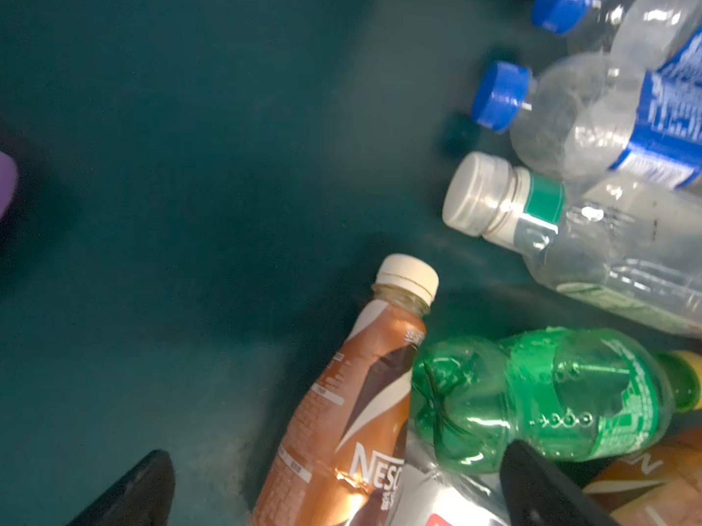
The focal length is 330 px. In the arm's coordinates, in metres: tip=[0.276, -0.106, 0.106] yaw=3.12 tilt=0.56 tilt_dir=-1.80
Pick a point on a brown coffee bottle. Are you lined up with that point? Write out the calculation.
Brown coffee bottle: pixel (340, 397)
Going straight down, the gripper lands at: (311, 398)
Error right in the picture ≈ 0.013 m
Error up in the picture ≈ 0.002 m
Picture right, in the arm's axes = (cos(yaw), sin(yaw)) = (cos(3.12), sin(3.12)) = (-1.000, 0.022)
Picture up, in the arm's axes = (-sin(yaw), cos(yaw)) = (-0.022, -1.000)
Move = error right * picture right + error up * picture up = 0.013 * (-1.000, 0.022) + 0.002 * (-0.022, -1.000) = (-0.013, -0.002) m
Target = tip + move = (0.276, -0.106) + (-0.013, -0.002) = (0.263, -0.108) m
Length of the move = sqrt((-0.013)^2 + (-0.002)^2) = 0.013 m
Lined up (within 0.02 m)? 0.013 < 0.02, so yes
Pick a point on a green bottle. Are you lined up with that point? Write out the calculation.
Green bottle: pixel (544, 397)
Going straight down, the gripper lands at: (311, 398)
Error right in the picture ≈ 0.110 m
Error up in the picture ≈ 0.000 m
Picture right, in the arm's axes = (cos(yaw), sin(yaw)) = (cos(3.12), sin(3.12)) = (-1.000, 0.022)
Picture up, in the arm's axes = (-sin(yaw), cos(yaw)) = (-0.022, -1.000)
Move = error right * picture right + error up * picture up = 0.110 * (-1.000, 0.022) + 0.000 * (-0.022, -1.000) = (-0.110, 0.002) m
Target = tip + move = (0.276, -0.106) + (-0.110, 0.002) = (0.166, -0.104) m
Length of the move = sqrt((-0.110)^2 + 0.002^2) = 0.110 m
Lined up (within 0.02 m)? 0.110 >= 0.02, so no
